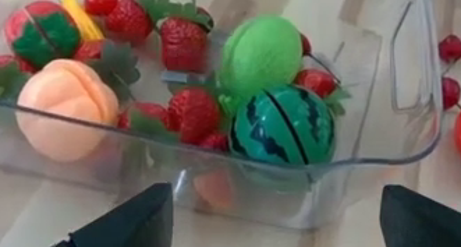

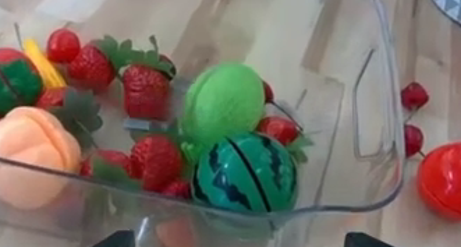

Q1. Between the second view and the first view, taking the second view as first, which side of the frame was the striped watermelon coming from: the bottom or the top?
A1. the bottom

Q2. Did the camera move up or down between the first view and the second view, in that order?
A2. up

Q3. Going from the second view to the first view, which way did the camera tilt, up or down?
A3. down

